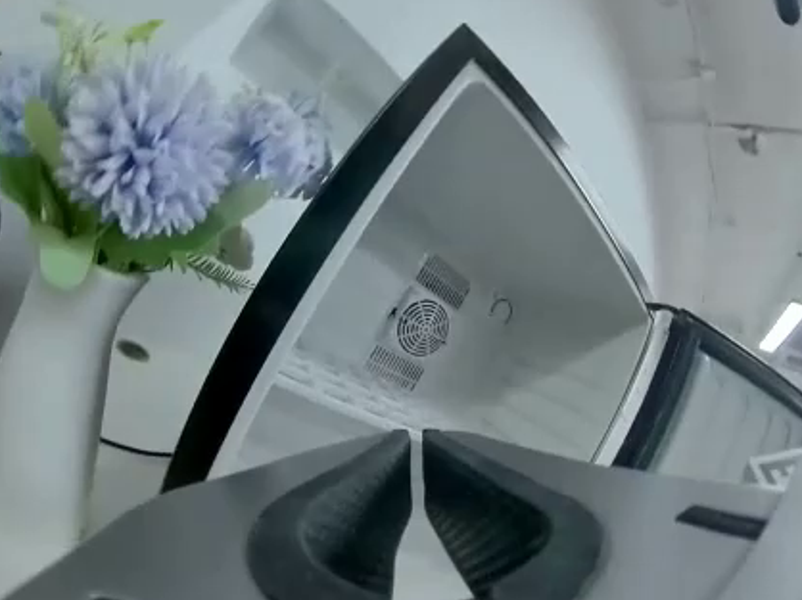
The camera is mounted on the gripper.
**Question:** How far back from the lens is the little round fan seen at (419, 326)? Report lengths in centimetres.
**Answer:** 40.5 cm

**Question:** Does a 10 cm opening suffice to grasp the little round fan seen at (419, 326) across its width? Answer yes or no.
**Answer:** yes

